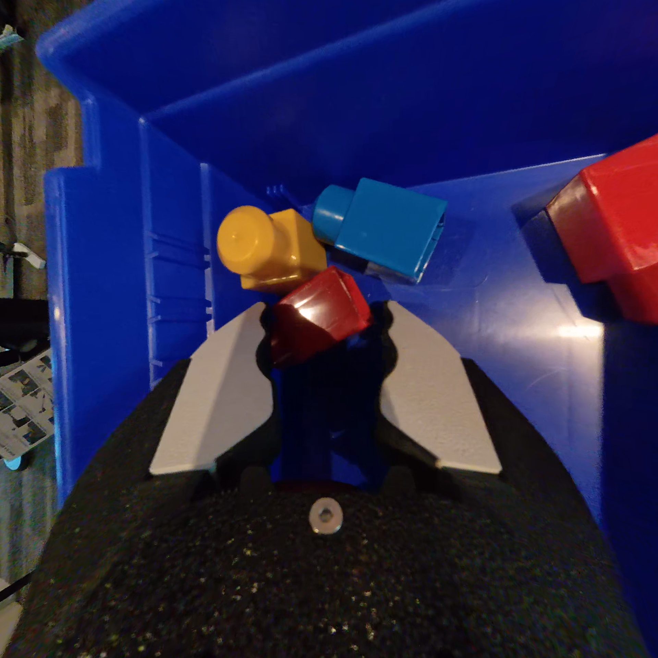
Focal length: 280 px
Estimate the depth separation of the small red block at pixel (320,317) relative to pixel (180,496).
6.7 cm
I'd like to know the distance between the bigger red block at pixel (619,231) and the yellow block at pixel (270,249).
11.8 cm
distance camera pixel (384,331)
12.7 cm
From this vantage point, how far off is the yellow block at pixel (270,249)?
10.6 cm
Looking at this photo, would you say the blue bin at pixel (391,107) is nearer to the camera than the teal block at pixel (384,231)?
yep
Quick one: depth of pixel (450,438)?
6.8 cm
